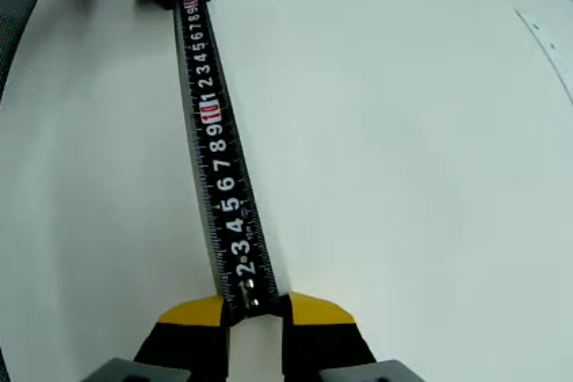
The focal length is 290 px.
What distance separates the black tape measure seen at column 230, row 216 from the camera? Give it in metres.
Approximately 0.12 m.
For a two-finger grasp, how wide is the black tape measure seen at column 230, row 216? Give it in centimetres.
Approximately 2 cm.
